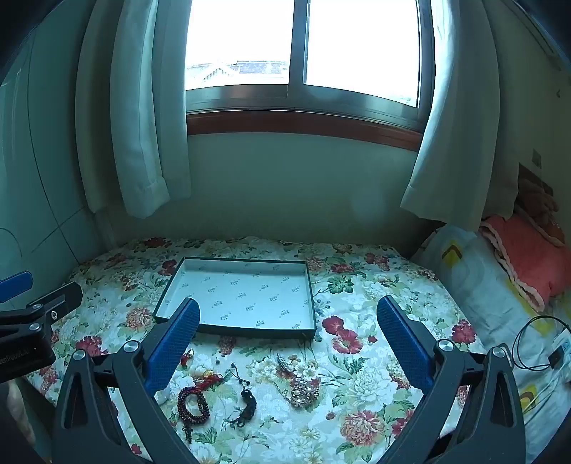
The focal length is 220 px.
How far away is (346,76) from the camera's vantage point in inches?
24.27

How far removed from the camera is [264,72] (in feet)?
2.04

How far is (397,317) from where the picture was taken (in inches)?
3.68

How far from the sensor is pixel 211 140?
609 millimetres

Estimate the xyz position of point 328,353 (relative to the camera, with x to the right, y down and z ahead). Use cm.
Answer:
(7.6, 21.5, 36.8)

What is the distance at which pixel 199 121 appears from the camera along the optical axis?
568 millimetres

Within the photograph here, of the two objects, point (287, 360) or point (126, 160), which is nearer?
point (287, 360)

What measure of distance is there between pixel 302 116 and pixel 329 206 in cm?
31.5

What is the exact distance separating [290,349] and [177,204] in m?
0.60

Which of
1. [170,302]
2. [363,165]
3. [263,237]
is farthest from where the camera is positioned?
[263,237]

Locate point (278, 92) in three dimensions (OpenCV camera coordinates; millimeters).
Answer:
(-35, -523, 659)

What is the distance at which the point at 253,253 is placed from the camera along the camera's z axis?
25.23 inches

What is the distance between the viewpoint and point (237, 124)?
23.15 inches

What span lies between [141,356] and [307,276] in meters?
0.47

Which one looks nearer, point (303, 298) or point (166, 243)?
point (303, 298)

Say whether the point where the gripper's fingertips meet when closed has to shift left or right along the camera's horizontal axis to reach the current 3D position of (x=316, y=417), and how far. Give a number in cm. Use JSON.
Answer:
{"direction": "right", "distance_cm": 4.4}

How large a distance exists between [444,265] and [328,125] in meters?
0.61

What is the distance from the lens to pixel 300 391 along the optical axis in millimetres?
296

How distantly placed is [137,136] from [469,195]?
3.105 ft

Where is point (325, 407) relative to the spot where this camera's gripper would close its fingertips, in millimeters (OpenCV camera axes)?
(59, 235, 145)

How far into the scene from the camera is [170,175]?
0.56 m

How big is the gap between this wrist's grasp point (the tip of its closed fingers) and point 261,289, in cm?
39.3

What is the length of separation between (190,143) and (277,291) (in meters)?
0.53

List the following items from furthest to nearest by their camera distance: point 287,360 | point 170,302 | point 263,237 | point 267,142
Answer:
point 263,237
point 267,142
point 170,302
point 287,360

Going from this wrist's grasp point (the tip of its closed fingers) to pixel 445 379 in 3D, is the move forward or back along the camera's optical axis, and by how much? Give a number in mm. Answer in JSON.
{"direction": "back", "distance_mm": 80}

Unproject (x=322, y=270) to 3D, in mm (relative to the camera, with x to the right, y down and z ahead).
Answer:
(98, 88, 611)

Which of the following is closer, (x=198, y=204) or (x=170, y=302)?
(x=170, y=302)
